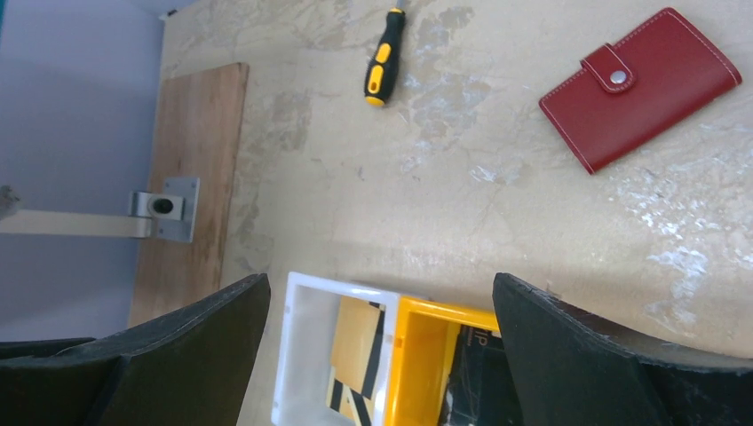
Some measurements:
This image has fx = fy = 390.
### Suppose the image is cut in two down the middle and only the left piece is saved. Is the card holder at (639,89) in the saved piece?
no

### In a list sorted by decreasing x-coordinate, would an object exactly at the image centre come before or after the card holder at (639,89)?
after

